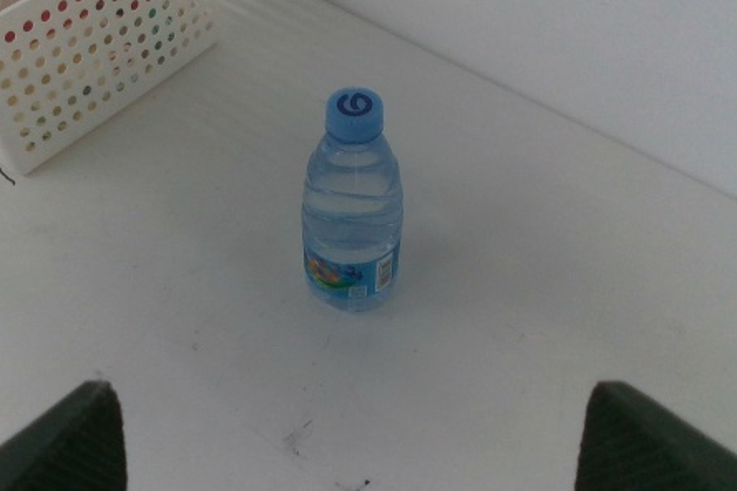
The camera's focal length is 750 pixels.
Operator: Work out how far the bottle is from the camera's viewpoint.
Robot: 44.0cm.
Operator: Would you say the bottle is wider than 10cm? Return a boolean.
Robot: False
